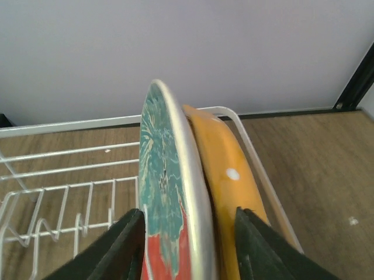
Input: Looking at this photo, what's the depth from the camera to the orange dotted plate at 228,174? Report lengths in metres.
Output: approximately 0.105 m
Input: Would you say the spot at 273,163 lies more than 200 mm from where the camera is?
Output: yes
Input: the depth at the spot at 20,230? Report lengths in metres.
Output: approximately 0.281 m
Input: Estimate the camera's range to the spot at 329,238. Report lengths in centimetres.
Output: approximately 28.2 cm
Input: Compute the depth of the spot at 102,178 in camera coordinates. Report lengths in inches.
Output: approximately 13.3 in
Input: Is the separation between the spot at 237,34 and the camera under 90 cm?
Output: yes
